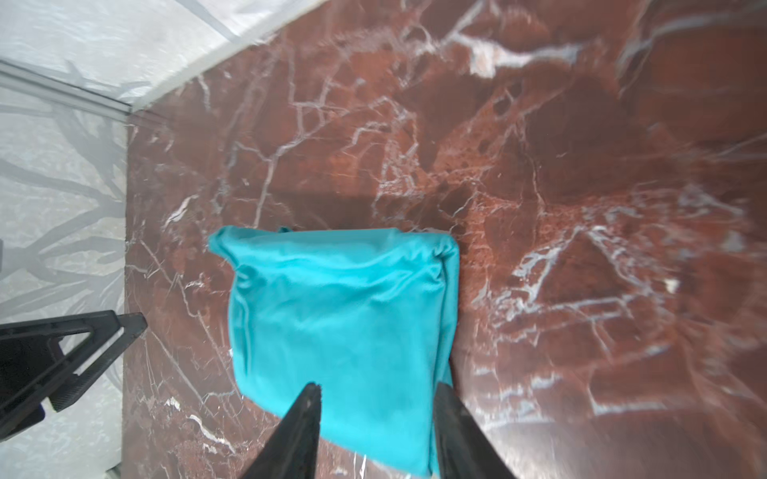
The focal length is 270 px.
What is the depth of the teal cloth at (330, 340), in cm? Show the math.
True size ~ 15.3 cm
Endpoints: (327, 439), (335, 230)
Size in pixels = sqrt((335 - 327)**2 + (439 - 230)**2) = 209 px
Depth = focal length * true size / size in pixels = 270 * 15.3 / 209 = 19.8 cm
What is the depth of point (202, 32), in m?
0.37
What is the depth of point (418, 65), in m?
0.21
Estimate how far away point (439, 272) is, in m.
0.18
